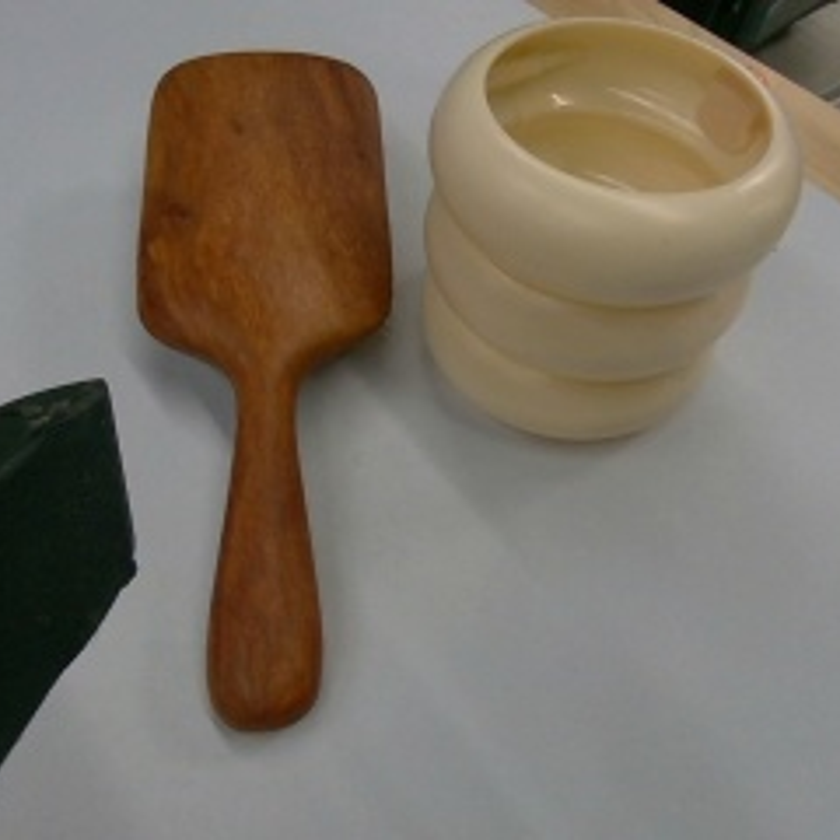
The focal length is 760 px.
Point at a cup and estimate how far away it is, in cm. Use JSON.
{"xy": [610, 211], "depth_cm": 18.0}
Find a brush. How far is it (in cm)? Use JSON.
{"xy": [260, 316], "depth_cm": 23.4}
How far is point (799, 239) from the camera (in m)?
0.327
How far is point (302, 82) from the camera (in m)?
0.274
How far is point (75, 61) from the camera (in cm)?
36.0
